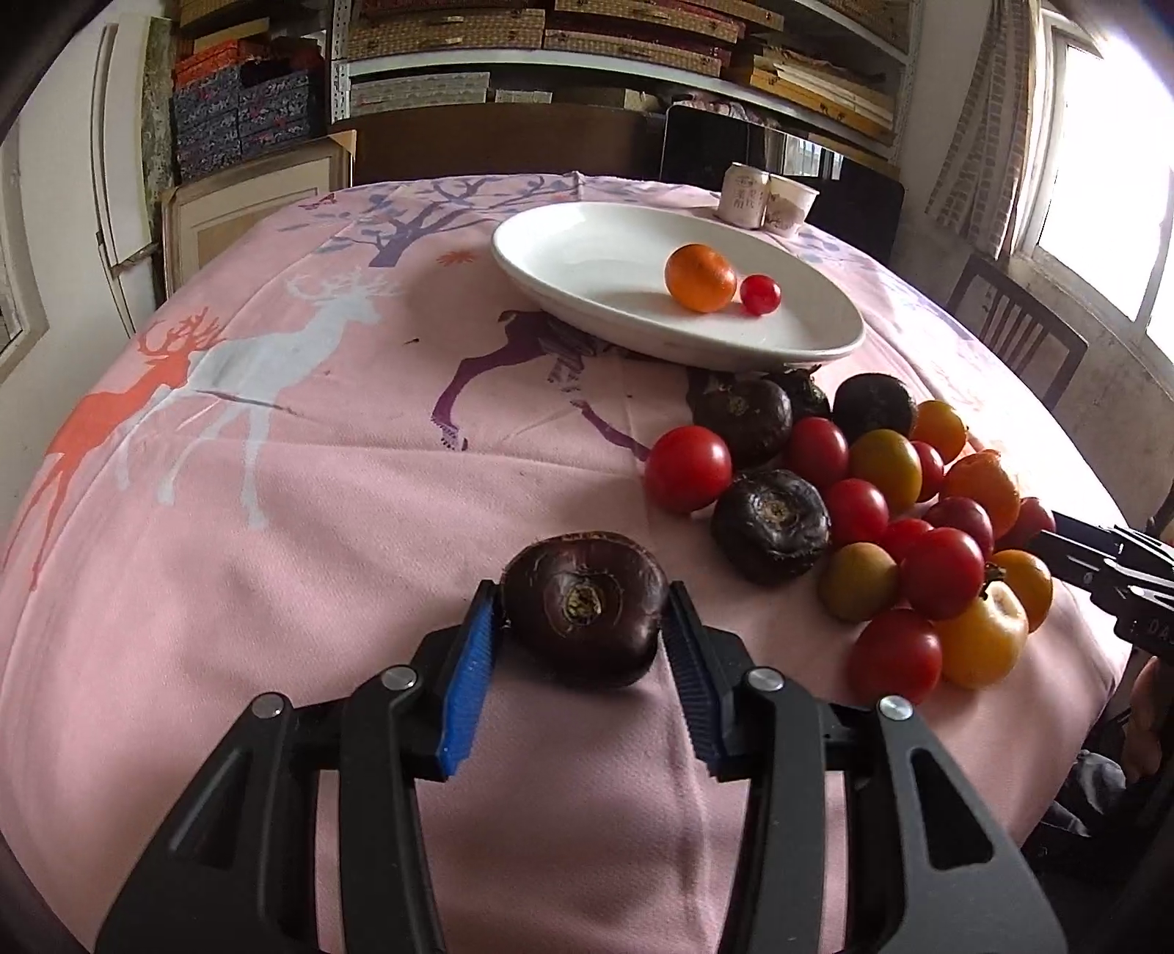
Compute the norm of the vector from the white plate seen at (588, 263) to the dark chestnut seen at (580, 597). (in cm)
Approximately 27.6 cm.
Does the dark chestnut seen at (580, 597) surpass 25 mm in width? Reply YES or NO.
YES.
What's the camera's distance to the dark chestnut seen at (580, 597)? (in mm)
Approximately 109 mm.
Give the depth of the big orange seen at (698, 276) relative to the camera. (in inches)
Approximately 9.6 in.
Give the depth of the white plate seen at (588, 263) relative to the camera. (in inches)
Approximately 12.1 in.
